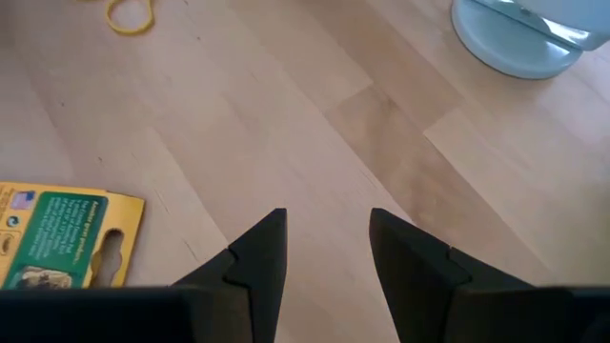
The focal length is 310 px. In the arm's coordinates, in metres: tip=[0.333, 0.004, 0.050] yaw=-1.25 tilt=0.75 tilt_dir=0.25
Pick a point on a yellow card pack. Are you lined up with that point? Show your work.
Yellow card pack: at (58, 219)
Going straight down, the gripper lands at: (314, 250)
Error right in the picture ≈ -0.130 m
Error up in the picture ≈ 0.011 m
Picture right, in the arm's axes = (cos(yaw), sin(yaw)) = (cos(-1.25), sin(-1.25)) = (0.315, -0.949)
Picture up, in the arm's axes = (-sin(yaw), cos(yaw)) = (0.949, 0.315)
Move = error right × picture right + error up × picture up = -0.130 × (0.315, -0.949) + 0.011 × (0.949, 0.315) = (-0.031, 0.127) m
New position = tip + move = (0.333, 0.004) + (-0.031, 0.127) = (0.302, 0.131) m
Length of the move = √((-0.031)² + 0.127²) = 0.131 m
Lined up (within 0.02 m)? 0.131 ≥ 0.02, so no
